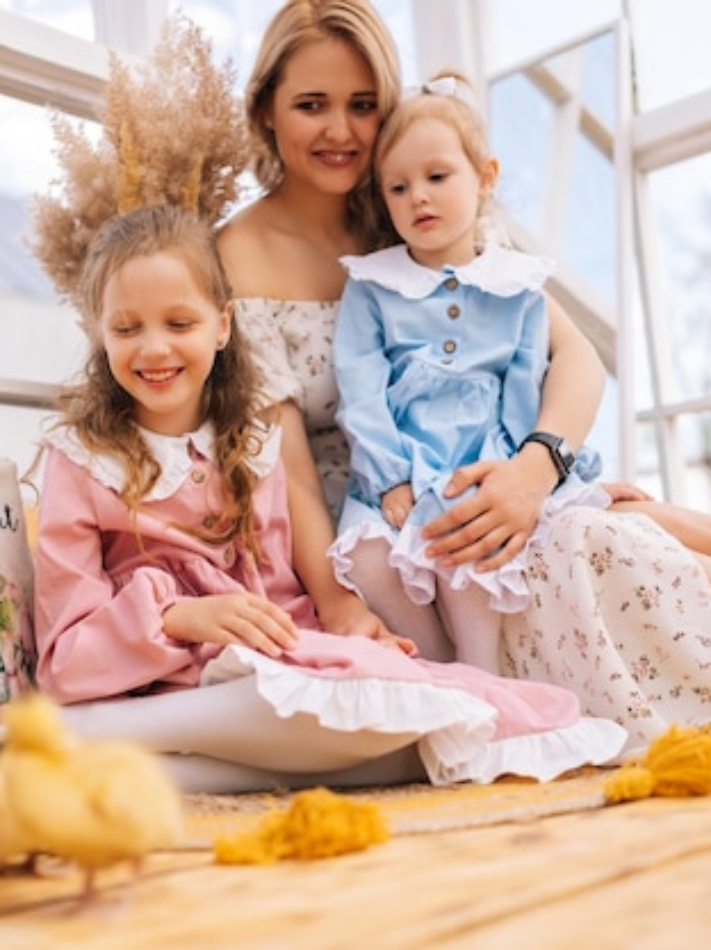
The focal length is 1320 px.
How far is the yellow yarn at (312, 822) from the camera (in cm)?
114.1
